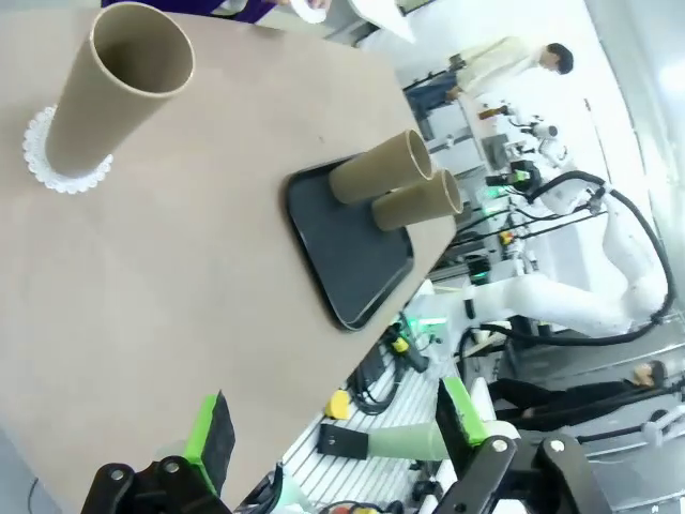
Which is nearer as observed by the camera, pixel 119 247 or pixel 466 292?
pixel 119 247

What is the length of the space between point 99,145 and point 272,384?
1.069ft

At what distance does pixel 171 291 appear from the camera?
36.8 cm

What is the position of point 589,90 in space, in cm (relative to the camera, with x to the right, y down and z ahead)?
(224.3, -154.2, 273.9)

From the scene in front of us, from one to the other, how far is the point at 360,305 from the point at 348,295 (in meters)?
0.03

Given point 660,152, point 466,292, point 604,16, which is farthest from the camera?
point 660,152

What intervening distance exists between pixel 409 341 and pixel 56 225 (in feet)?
2.77

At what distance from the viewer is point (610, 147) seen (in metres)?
2.90

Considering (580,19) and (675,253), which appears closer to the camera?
(580,19)

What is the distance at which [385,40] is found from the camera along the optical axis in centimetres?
301.0

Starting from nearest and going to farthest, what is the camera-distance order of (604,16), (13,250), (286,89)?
(13,250)
(286,89)
(604,16)

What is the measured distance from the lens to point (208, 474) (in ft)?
0.31

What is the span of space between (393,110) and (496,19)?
8.553 ft

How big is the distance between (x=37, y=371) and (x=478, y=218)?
2.53m

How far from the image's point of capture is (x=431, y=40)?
9.488 feet

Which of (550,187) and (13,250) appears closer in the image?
(13,250)

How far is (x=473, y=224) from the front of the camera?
8.143 feet

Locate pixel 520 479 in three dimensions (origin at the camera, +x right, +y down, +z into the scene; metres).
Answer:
(0.049, 0.060, 0.086)

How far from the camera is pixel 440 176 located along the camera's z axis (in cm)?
65.4

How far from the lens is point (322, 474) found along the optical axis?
656mm

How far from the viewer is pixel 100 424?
10.60 inches

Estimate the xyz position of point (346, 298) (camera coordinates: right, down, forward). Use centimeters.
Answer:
(0.9, 5.7, 60.4)

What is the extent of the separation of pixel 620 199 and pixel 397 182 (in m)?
0.75
